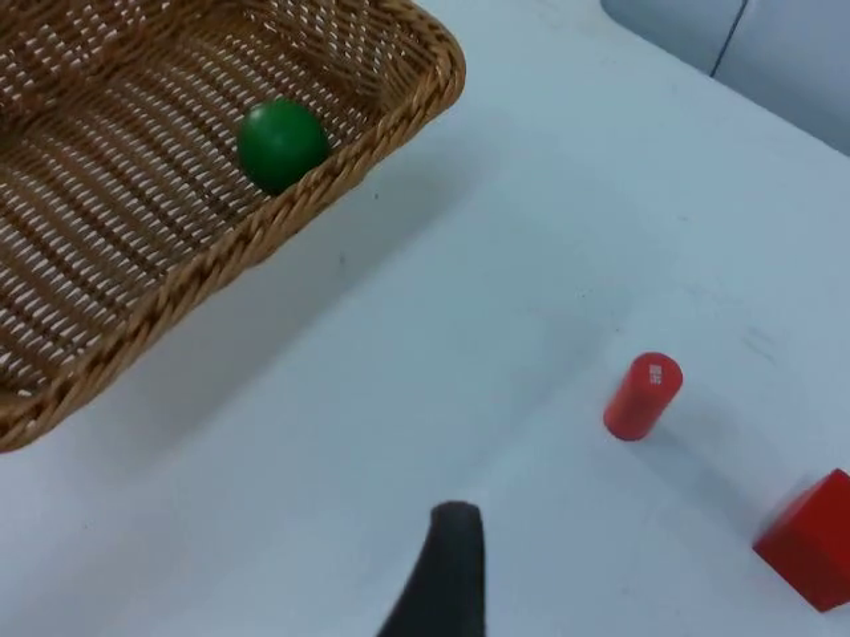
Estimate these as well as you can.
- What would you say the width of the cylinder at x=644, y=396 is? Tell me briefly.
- Approximately 2.7 cm.
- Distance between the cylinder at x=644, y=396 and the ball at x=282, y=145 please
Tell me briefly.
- roughly 24.6 cm
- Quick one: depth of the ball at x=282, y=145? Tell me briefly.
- Its depth is about 45.7 cm.
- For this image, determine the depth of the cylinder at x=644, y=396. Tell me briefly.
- Somewhere near 44.7 cm.
